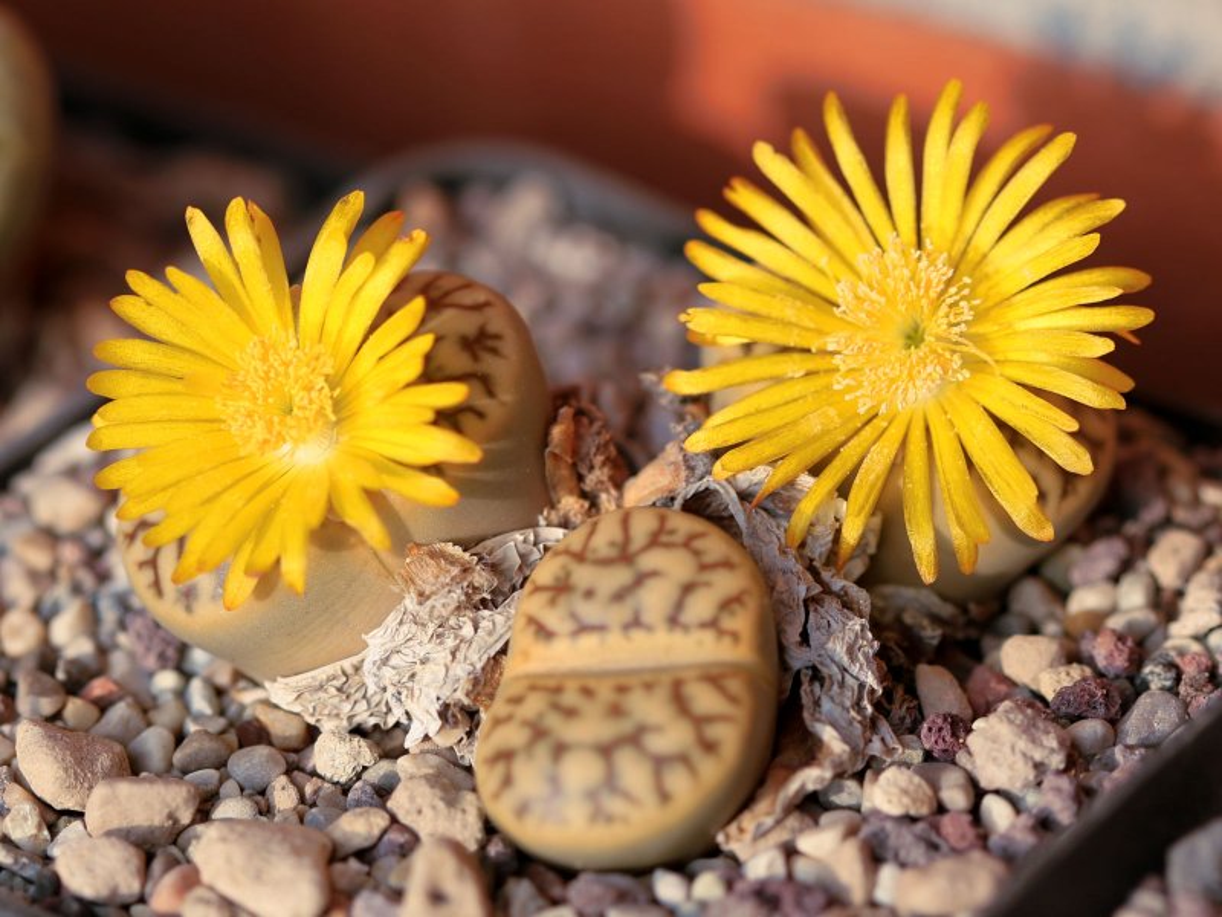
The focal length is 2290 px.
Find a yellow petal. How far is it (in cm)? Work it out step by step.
Position in the image: (747, 372)
Endpoints: (663, 384), (834, 358)
Span in the image = √((834 - 663)² + (384 - 358)²) = 173 px
True span ≈ 1.2 cm
Depth = focal length · true span / span in the image = 2290 · 1.2 / 173 = 15.9 cm
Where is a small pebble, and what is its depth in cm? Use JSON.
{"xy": [66, 763], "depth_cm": 15.6}
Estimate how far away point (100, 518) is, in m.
0.186
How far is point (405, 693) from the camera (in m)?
0.155
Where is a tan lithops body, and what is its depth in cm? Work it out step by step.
Position in the image: (339, 547)
Endpoints: (217, 654), (538, 358)
Span in the image = √((538 - 217)² + (654 - 358)²) = 437 px
True span ≈ 2.9 cm
Depth = focal length · true span / span in the image = 2290 · 2.9 / 437 = 15.2 cm
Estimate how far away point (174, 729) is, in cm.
16.6
